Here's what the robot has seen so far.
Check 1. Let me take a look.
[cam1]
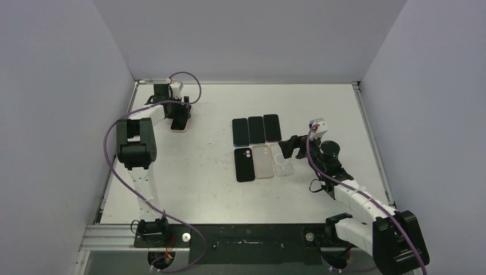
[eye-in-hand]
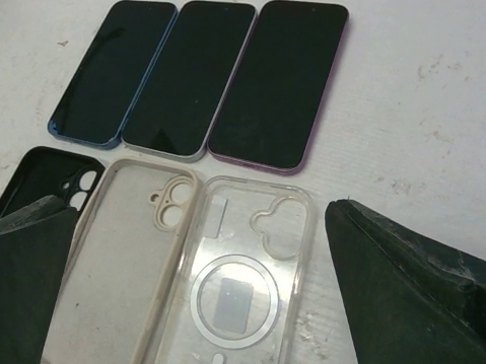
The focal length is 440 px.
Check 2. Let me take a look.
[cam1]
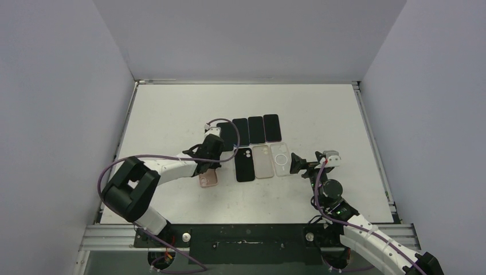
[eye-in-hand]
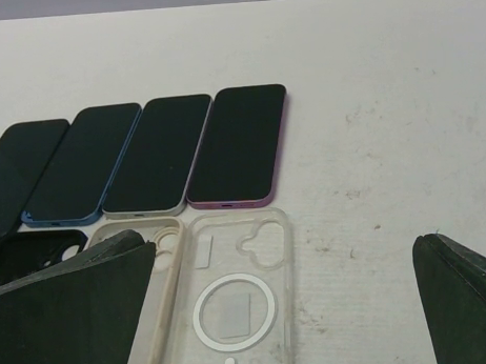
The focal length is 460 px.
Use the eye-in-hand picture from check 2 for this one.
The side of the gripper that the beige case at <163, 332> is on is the left.
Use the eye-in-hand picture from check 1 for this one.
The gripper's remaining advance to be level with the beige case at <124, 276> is 43 mm.
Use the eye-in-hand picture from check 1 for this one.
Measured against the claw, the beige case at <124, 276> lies left.
